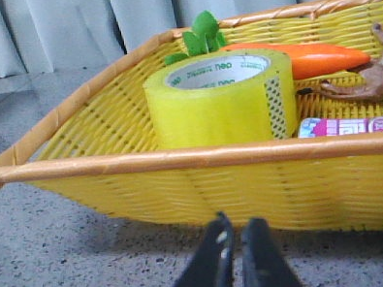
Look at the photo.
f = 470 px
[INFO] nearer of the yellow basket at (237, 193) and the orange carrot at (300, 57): yellow basket
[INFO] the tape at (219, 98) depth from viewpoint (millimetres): 308
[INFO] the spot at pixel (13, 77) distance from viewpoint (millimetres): 721
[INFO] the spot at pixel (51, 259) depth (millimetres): 288
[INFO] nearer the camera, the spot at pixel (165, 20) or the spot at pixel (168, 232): spot at pixel (168, 232)
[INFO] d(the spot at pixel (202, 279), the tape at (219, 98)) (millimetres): 230
